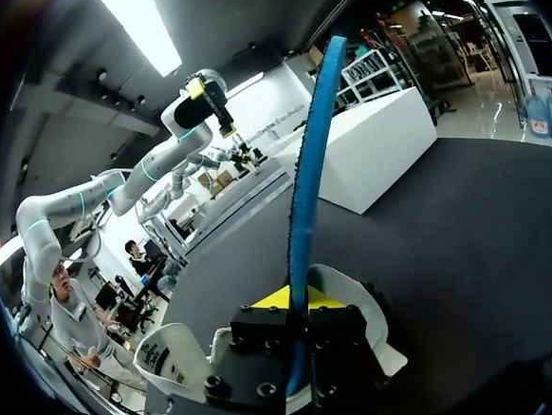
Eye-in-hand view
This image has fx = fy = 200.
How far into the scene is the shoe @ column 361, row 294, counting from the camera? Roughly 108 mm.
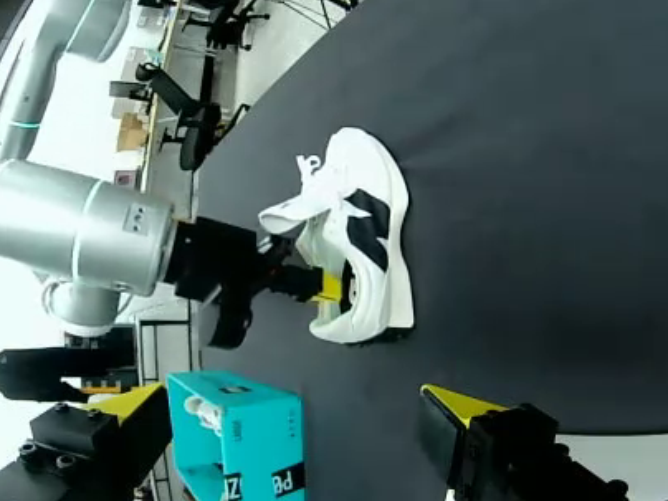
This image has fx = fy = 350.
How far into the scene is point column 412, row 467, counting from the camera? Roughly 382 mm.
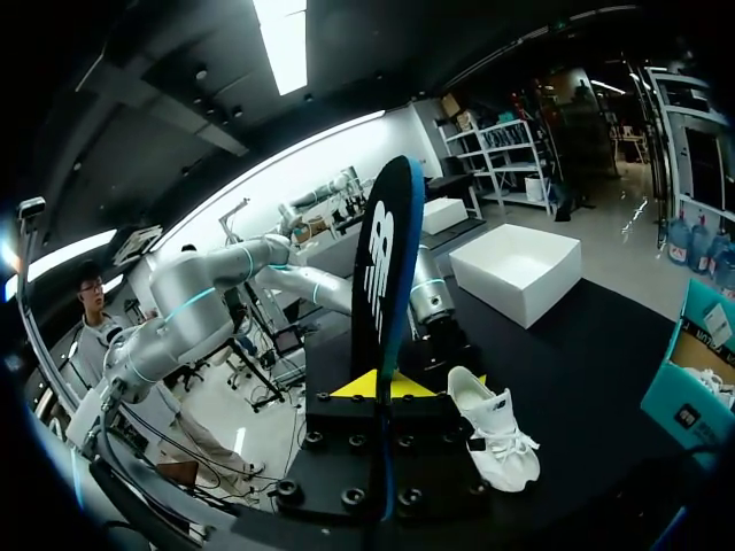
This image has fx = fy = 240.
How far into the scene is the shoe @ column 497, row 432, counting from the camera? Roughly 308 mm.
